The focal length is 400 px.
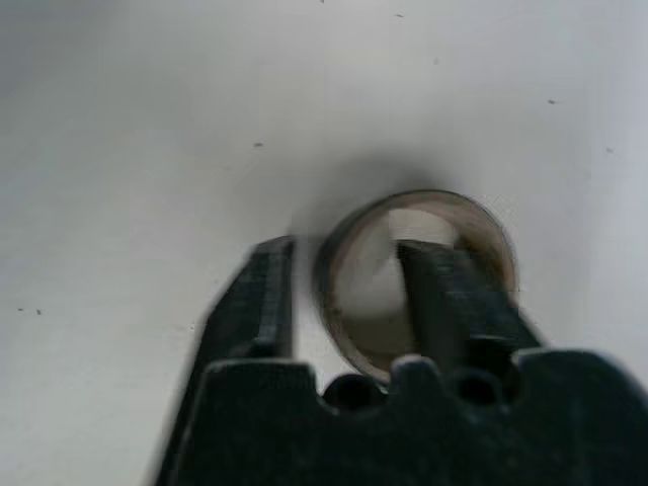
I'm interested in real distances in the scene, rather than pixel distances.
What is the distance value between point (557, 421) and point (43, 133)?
0.123m

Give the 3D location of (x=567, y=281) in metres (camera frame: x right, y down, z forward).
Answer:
(0.078, 0.013, 0.124)

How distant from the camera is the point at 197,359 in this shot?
6.7 cm

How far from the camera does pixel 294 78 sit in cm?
11.0

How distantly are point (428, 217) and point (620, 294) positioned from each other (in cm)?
6.9

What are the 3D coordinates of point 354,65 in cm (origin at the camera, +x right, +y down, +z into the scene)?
(1.0, -4.9, 11.3)

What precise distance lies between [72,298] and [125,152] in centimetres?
4.0

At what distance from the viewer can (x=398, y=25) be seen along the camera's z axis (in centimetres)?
11.5

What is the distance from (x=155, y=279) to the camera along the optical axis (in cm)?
10.5

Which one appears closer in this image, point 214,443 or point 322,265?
point 214,443

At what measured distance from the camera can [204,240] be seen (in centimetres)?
10.7

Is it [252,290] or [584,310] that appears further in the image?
[584,310]

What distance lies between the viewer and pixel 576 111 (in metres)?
0.125

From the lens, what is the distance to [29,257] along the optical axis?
0.101 m

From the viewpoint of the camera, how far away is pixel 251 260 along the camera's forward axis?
9.9 cm

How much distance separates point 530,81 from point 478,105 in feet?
0.064

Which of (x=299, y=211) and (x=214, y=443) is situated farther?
(x=299, y=211)

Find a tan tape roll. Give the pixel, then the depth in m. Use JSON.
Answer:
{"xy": [482, 225], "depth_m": 0.117}
